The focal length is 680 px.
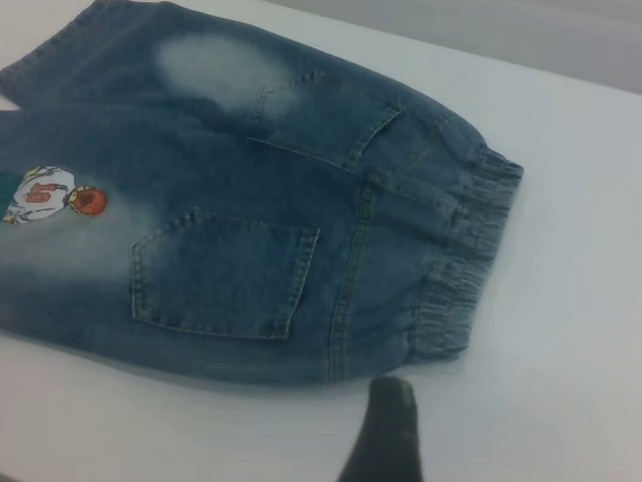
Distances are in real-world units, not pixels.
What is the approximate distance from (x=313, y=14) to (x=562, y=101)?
0.971ft

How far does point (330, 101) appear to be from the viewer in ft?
2.11

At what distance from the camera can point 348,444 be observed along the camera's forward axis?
46.1 centimetres

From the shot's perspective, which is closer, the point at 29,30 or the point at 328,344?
the point at 328,344

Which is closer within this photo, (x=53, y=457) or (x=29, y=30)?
(x=53, y=457)

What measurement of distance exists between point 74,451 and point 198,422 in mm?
80

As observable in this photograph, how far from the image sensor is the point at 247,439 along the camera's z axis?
460mm

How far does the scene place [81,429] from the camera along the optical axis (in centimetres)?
46.2

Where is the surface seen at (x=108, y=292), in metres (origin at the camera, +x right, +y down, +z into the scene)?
(-0.155, 0.038, 0.506)

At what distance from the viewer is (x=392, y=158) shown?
0.60 m

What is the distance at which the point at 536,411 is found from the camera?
0.48m

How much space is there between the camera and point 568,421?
0.48 metres

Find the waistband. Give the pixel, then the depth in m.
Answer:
(461,267), 0.539 m

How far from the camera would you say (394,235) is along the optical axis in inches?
21.41

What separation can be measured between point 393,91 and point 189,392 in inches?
13.69

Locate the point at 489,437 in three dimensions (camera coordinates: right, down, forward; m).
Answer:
(0.114, 0.134, 0.467)

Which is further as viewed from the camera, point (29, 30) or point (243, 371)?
point (29, 30)

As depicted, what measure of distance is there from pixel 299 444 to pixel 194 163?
24.9 cm
